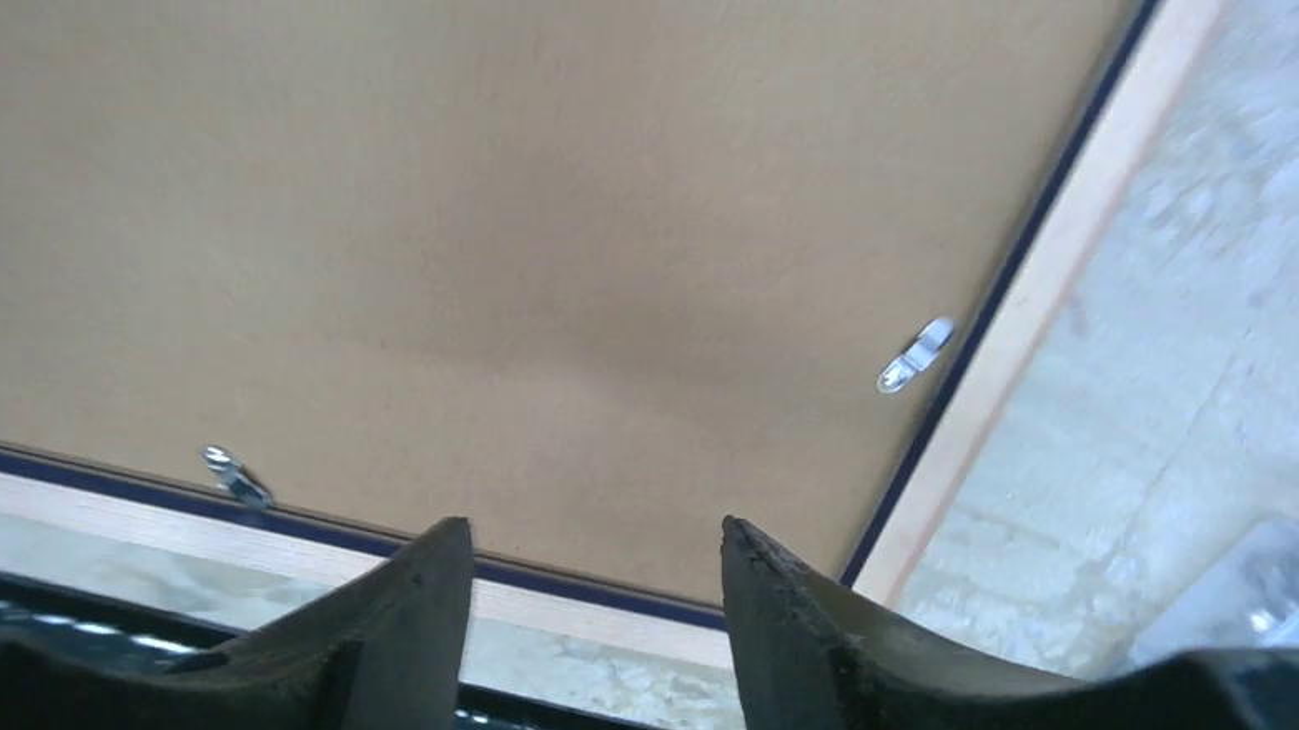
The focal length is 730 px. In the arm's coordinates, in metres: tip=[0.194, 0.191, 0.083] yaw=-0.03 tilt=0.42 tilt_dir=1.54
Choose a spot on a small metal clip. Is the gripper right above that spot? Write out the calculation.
Small metal clip: at (238, 481)
Spot straight below the gripper: (600, 407)
Gap right in the picture ~ -0.112 m
Gap up in the picture ~ -0.024 m
Picture right, in the arm's axes = (cos(yaw), sin(yaw)) = (cos(-0.03), sin(-0.03)) = (1.000, -0.030)
Picture up, in the arm's axes = (-sin(yaw), cos(yaw)) = (0.030, 1.000)
Move = gap right * picture right + gap up * picture up = -0.112 * (1.000, -0.030) + (-0.024) * (0.030, 1.000) = (-0.113, -0.021) m
Target = tip + move = (0.194, 0.191) + (-0.113, -0.021) = (0.081, 0.170) m
Length of the move = sqrt((-0.113)**2 + (-0.021)**2) = 0.115 m
Lined up (within 0.02 m)? 0.115 >= 0.02, so no
